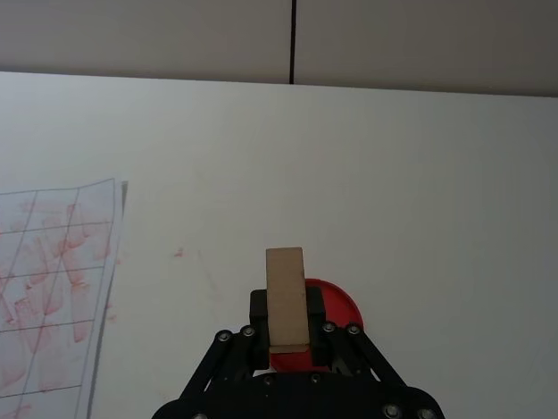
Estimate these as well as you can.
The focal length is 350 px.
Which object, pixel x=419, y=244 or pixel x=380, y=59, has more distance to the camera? pixel x=380, y=59
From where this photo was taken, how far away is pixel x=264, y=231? around 26.8 centimetres
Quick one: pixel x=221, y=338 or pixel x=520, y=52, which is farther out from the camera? pixel x=520, y=52
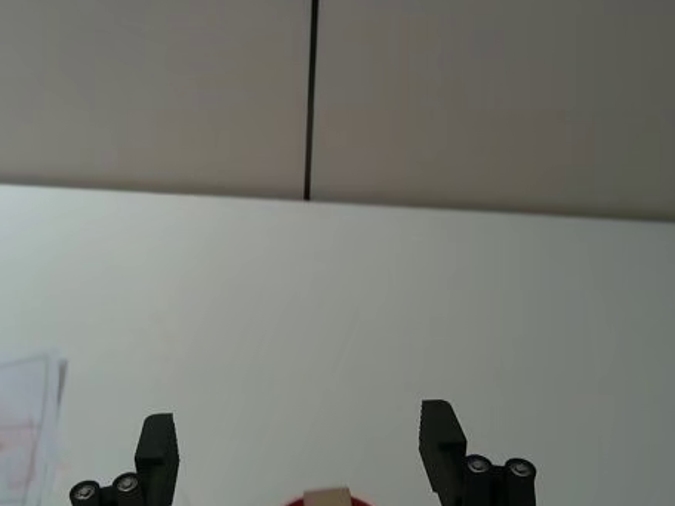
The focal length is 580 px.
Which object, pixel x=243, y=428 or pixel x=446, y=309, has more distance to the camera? pixel x=446, y=309
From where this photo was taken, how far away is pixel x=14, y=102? around 40.9 centimetres
